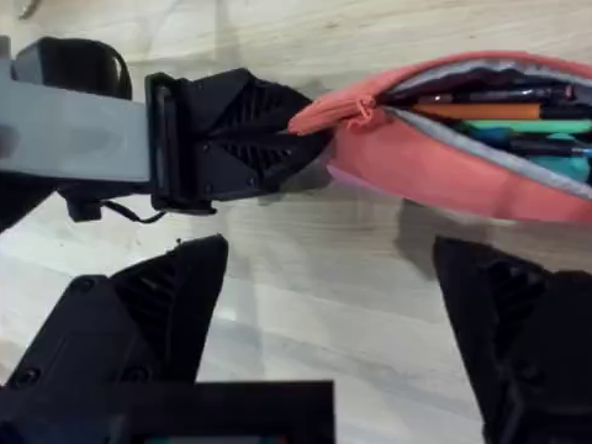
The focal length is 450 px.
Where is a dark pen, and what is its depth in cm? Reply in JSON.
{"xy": [507, 94], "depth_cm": 27.6}
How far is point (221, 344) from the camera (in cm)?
48.1
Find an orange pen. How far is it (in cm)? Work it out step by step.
Position in the image: (469, 111)
Opposite edges: (417, 111), (539, 111)
Span in pixels = 539 - 417 = 122 px
Actual span ≈ 7.4 cm
Distance from the camera = focal length · actual span / span in pixels = 450 · 7.4 / 122 = 27.3 cm
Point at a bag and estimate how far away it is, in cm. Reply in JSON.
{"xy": [458, 173], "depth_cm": 26.3}
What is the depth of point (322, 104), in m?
0.285
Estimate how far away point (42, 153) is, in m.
0.283
